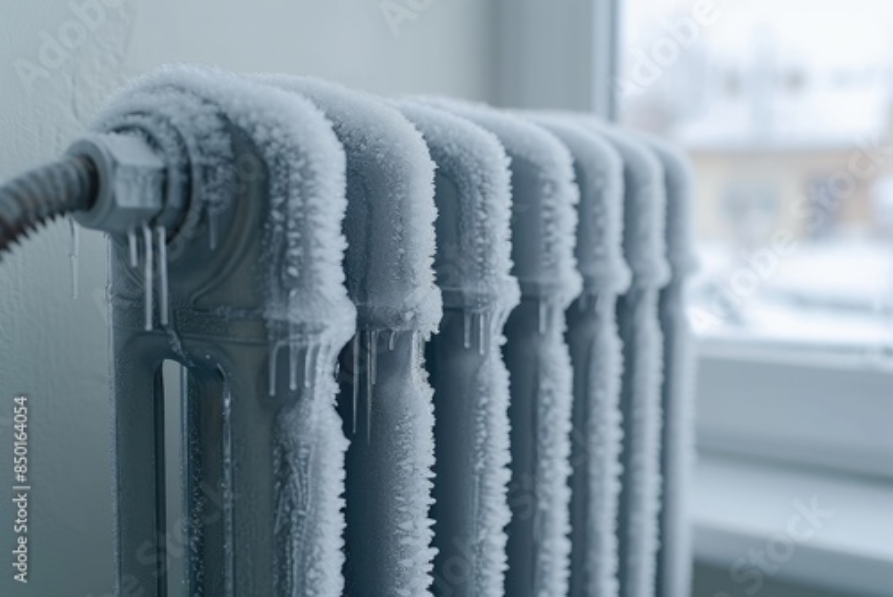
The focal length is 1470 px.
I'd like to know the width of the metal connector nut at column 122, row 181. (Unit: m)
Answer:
The metal connector nut at column 122, row 181: about 0.038m.
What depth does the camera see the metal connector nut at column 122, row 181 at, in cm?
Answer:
Somewhere near 56.8cm.
